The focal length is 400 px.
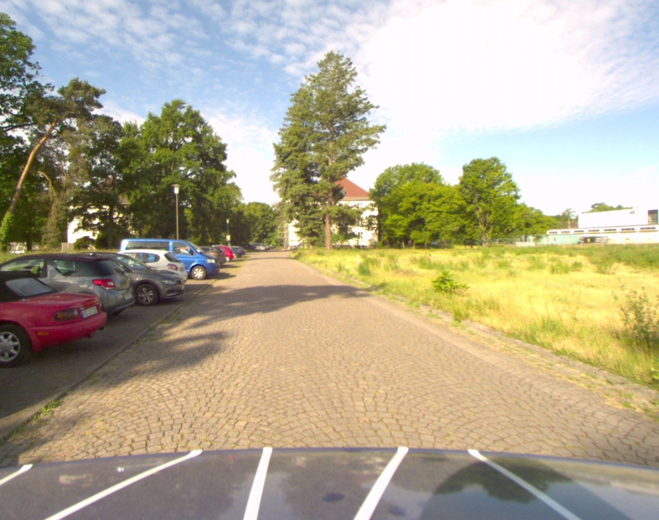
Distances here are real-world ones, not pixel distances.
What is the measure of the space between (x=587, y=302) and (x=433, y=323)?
4837 millimetres

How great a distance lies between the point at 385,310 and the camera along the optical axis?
10745 millimetres

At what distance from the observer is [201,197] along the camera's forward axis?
6340cm

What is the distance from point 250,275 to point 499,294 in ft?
41.6

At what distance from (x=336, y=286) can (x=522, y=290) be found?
6246mm

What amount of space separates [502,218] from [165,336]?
47.1 m

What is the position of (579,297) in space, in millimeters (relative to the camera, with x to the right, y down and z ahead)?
(6846, 1020, 12495)

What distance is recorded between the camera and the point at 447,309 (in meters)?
9.79

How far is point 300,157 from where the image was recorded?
57826 mm

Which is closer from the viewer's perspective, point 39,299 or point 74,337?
point 74,337

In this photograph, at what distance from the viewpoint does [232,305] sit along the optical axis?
10910mm

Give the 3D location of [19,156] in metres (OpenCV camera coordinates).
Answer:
(-36.64, -12.15, 41.95)

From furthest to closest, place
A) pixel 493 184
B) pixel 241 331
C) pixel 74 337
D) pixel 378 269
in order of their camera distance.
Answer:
1. pixel 493 184
2. pixel 378 269
3. pixel 241 331
4. pixel 74 337

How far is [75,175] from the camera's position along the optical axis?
39.4 m

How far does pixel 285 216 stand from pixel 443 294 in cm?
5430

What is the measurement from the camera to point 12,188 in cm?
3575

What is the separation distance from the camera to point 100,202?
50037 mm

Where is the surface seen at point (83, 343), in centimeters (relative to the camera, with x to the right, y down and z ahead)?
(-349, 119, 525)

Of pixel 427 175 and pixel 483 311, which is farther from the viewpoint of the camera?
pixel 427 175

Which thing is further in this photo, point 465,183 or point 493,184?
point 493,184

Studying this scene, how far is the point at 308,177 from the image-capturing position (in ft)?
196

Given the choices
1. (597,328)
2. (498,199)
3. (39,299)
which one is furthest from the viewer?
(498,199)

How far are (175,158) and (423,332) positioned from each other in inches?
2434
